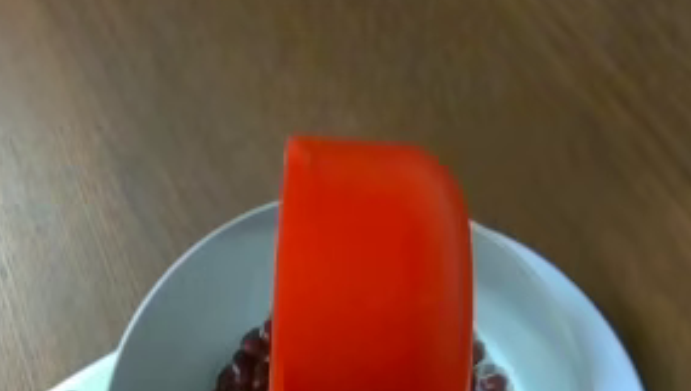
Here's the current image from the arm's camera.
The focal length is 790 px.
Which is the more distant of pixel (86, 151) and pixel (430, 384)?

pixel (86, 151)

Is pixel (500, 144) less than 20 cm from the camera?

no

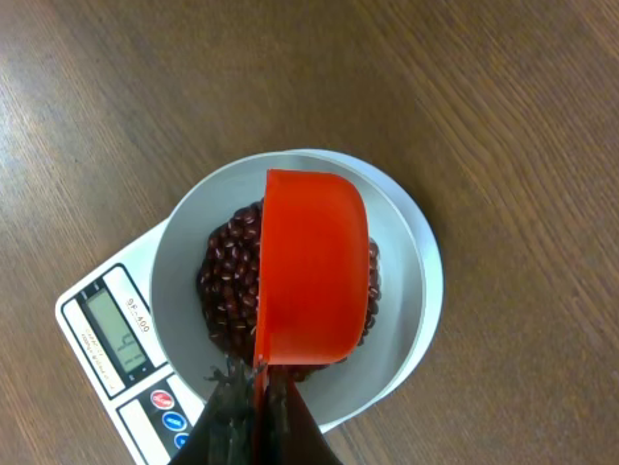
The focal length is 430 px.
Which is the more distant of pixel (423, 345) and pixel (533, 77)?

pixel (533, 77)

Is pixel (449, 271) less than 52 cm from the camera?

yes

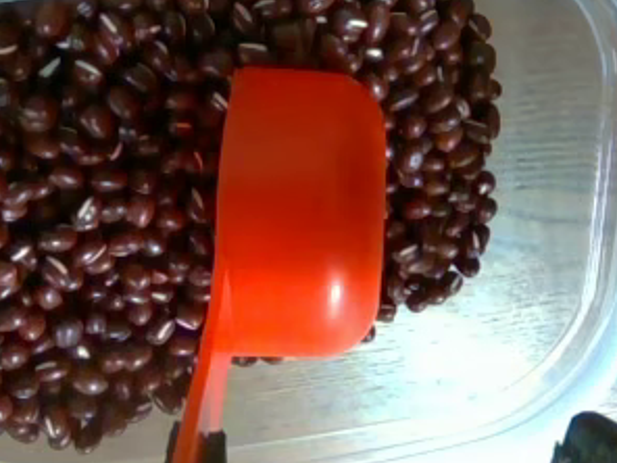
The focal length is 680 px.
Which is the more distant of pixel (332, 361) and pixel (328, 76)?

pixel (332, 361)

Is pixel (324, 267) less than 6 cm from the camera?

no

